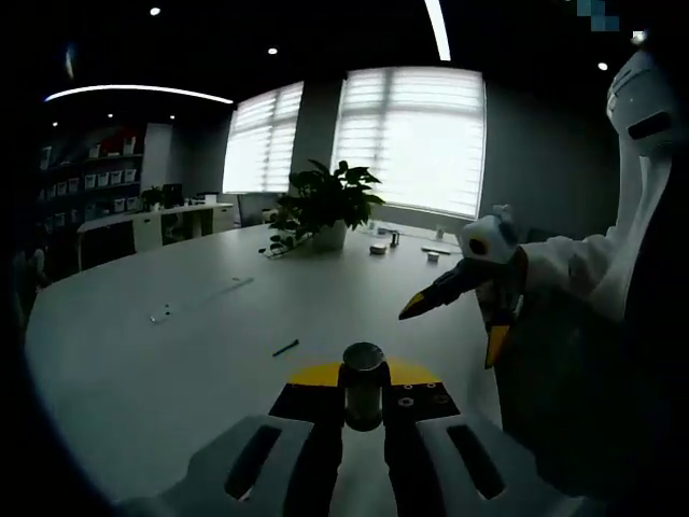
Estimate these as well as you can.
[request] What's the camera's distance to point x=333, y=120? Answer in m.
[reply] about 2.419 meters
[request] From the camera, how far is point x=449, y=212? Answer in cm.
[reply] about 224.6 centimeters
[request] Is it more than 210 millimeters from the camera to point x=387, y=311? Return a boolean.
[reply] true
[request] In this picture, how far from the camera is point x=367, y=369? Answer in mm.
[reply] about 98 millimeters
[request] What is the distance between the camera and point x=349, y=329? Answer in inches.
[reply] about 15.7 inches
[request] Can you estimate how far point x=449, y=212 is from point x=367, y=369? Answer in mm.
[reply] about 2422 millimeters
